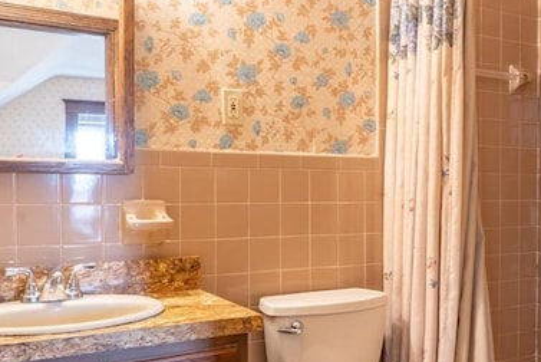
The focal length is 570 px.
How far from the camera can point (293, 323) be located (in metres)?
1.68

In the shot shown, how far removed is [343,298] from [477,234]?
18.5 inches

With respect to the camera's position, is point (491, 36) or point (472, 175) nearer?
point (472, 175)

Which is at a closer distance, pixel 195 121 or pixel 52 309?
pixel 52 309

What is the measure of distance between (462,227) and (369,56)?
2.44ft

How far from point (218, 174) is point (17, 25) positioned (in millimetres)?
675

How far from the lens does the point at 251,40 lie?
6.22 ft

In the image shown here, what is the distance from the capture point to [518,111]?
92.8 inches

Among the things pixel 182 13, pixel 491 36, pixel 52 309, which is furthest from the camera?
pixel 491 36

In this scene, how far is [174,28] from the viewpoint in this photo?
5.85 feet

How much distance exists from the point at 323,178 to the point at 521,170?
3.20 feet

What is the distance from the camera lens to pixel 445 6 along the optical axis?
175 cm

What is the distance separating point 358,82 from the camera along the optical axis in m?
2.06

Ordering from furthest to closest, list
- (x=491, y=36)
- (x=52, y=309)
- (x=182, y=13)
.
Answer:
(x=491, y=36)
(x=182, y=13)
(x=52, y=309)

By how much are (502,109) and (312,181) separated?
3.17 ft

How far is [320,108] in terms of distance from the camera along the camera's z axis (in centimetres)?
199

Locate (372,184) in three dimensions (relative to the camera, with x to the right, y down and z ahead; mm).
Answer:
(375, 13, 2049)

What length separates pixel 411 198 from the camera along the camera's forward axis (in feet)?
6.07

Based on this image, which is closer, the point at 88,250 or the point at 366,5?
the point at 88,250

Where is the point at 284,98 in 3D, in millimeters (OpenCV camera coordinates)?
(52, -278, 1938)

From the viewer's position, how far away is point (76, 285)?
1.57 metres

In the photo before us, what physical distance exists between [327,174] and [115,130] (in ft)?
2.36

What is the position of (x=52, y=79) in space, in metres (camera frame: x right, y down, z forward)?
(-0.59, -0.27, 1.64)
